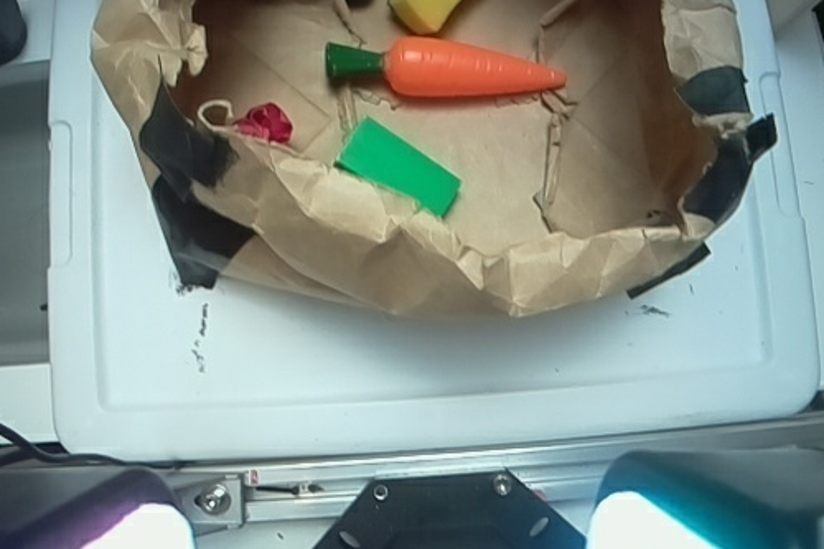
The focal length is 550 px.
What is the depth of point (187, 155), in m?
0.18
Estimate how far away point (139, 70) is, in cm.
17.7
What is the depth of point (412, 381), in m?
0.27
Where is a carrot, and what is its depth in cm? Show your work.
Location: (470, 66)
Opposite edges: (327, 66), (544, 66)
Span in the image = 544 − 327 = 217 px
True span ≈ 11.0 cm
Depth = focal length × true span / span in the image = 550 × 11.0 / 217 = 27.9 cm
